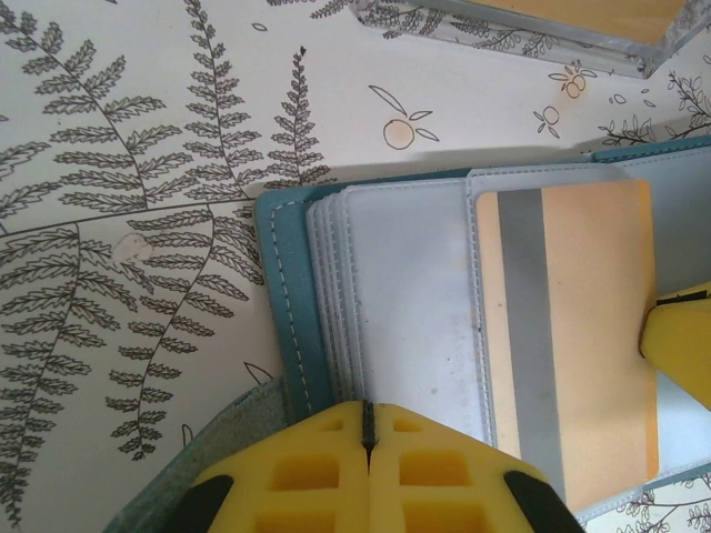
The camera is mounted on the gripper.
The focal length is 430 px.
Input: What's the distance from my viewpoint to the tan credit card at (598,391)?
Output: approx. 4.5 in
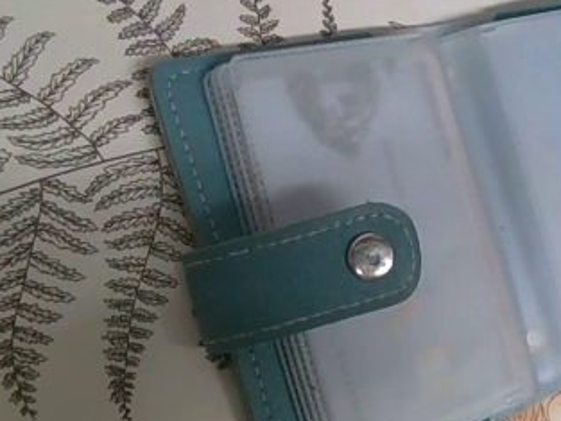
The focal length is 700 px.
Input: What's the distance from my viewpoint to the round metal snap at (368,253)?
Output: approx. 5.6 in
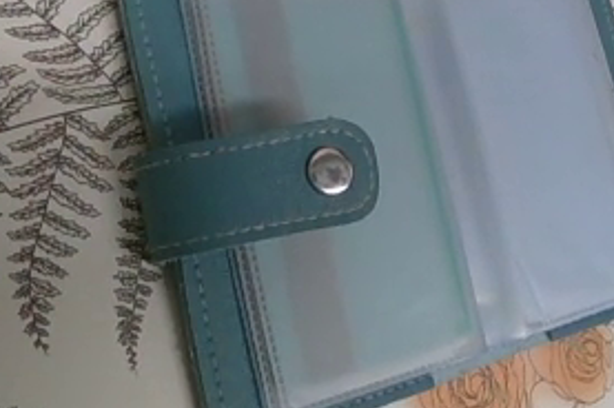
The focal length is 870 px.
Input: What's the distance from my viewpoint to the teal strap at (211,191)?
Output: approx. 6.5 in
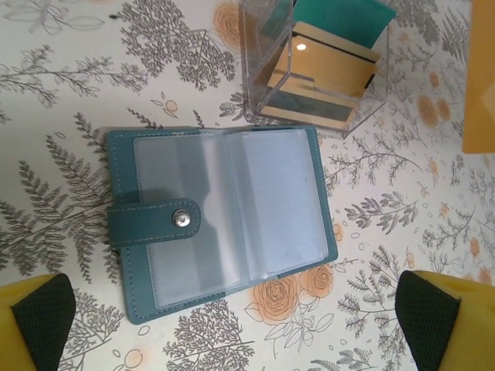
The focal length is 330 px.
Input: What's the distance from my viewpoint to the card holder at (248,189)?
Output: approx. 8.5 in
